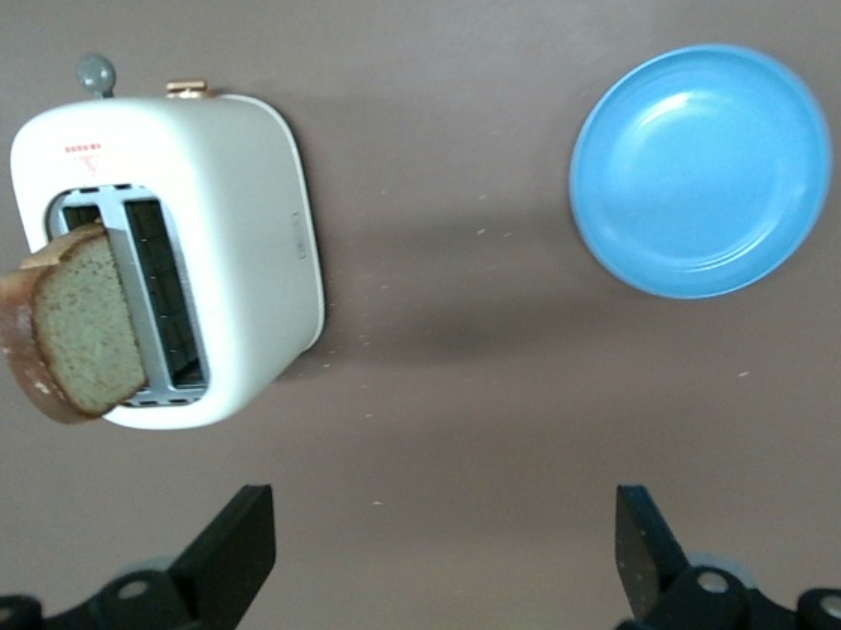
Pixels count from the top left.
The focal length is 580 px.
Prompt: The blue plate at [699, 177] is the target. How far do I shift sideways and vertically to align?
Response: Shift 18.6 centimeters right and 11.6 centimeters up.

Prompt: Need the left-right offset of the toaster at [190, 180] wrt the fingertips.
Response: Approximately 16.8 centimeters left.

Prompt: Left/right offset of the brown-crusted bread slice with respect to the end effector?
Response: Probably 22.5 centimeters left.

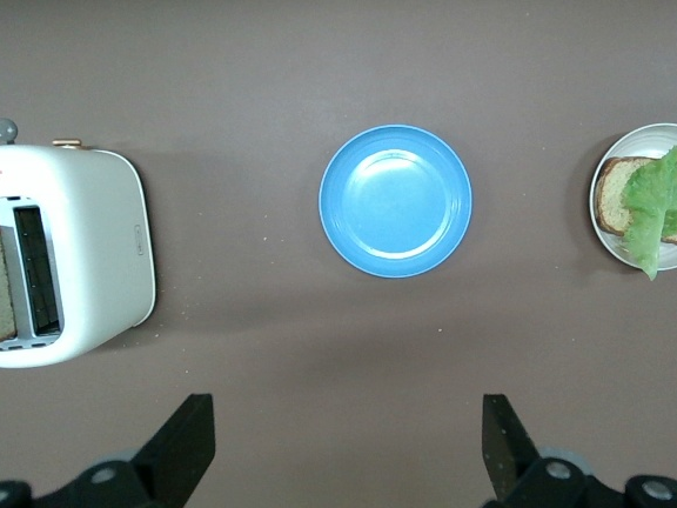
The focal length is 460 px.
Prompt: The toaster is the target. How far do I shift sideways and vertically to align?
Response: Shift 28.9 centimeters left and 0.8 centimeters up.

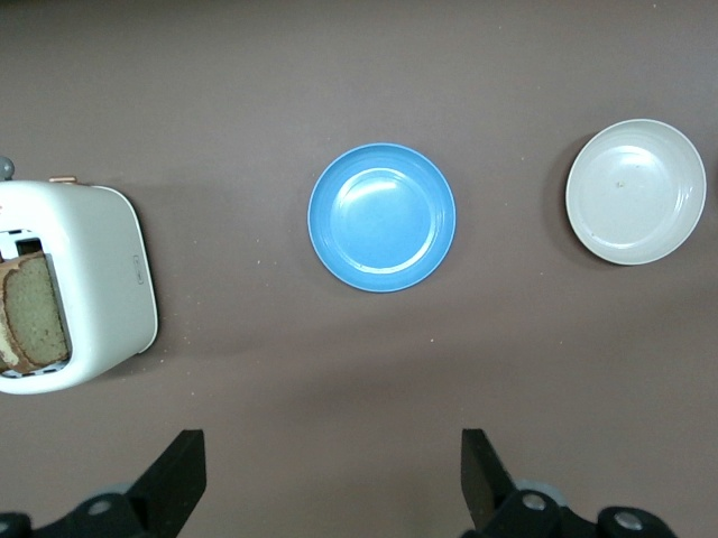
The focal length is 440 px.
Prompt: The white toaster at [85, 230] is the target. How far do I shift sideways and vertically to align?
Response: Shift 28.9 centimeters left and 8.2 centimeters up.

